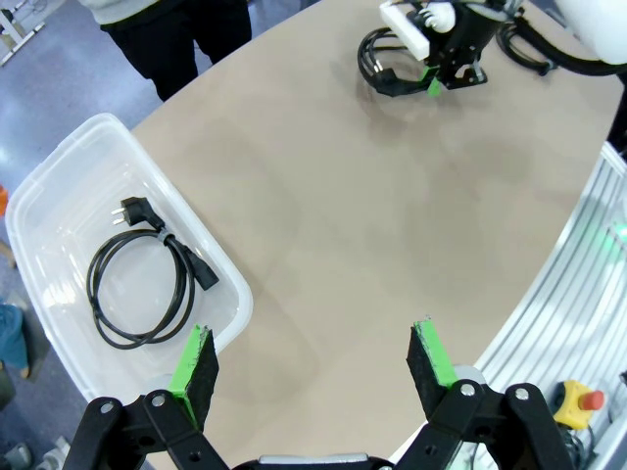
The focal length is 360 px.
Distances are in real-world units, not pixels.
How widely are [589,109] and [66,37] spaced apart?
287.0 centimetres

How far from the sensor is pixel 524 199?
471mm

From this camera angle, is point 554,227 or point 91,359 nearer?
point 91,359

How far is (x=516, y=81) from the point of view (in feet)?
1.764

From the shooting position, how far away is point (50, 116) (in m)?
1.576

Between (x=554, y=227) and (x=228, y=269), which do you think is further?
(x=554, y=227)

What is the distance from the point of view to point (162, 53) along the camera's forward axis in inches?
29.26

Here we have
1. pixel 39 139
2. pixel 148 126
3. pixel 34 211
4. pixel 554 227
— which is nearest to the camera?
pixel 34 211

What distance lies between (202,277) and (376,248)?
219 mm

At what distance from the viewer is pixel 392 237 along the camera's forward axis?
1.486 feet

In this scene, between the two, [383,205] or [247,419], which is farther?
[383,205]

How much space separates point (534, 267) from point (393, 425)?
0.294 meters

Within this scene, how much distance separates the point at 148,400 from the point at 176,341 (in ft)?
1.140

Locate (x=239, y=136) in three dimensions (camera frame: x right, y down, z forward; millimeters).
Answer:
(-106, -153, 494)

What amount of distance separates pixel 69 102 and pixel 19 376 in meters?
1.503

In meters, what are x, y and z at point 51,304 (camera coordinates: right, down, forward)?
(-0.303, 0.072, 0.329)

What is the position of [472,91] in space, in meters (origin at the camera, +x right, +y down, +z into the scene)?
(0.272, -0.255, 0.525)

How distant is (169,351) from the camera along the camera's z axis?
0.405m

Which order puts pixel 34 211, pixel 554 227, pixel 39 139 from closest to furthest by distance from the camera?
1. pixel 34 211
2. pixel 554 227
3. pixel 39 139

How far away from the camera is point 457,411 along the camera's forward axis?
0.086 meters

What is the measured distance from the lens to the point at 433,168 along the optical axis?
48.1 centimetres

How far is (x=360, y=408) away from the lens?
39.4cm

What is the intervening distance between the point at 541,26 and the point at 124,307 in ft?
3.267
